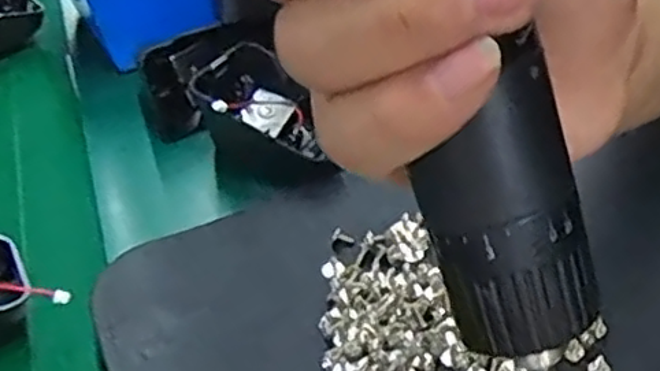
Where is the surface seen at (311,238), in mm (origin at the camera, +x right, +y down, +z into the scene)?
(-6, 21, 311)

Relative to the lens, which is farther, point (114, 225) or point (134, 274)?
point (114, 225)

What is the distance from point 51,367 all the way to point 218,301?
6.9 cm

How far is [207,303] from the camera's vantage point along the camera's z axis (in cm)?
29.5

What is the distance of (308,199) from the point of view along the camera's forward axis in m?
0.33

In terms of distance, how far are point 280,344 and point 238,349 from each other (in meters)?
0.01

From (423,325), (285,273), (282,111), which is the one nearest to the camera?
(423,325)

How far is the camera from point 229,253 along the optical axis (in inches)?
12.30

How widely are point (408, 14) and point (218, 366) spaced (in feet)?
0.57

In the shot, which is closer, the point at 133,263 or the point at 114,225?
the point at 133,263

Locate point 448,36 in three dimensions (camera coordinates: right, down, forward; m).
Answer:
(0.021, -0.026, 0.133)

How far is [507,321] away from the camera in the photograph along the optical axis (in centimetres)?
15.8

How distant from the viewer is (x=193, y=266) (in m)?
0.31

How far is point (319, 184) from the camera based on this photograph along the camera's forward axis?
33.3cm

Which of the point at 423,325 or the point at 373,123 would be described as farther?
the point at 423,325

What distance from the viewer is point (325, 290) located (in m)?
0.29

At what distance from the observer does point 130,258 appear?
31.0 centimetres

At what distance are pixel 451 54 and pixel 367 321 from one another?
0.507 feet

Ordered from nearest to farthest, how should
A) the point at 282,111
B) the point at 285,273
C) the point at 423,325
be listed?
the point at 423,325
the point at 285,273
the point at 282,111

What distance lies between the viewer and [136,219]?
35.2cm

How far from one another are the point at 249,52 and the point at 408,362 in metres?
0.17

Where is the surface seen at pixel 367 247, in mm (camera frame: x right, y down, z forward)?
(15, 24, 300)

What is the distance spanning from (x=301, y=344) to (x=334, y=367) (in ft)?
0.05
